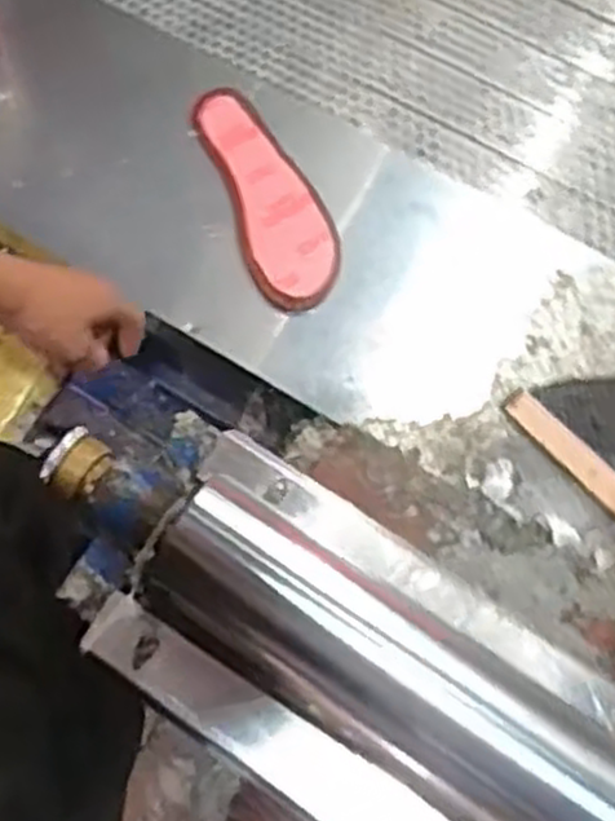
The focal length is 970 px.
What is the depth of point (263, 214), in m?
0.857
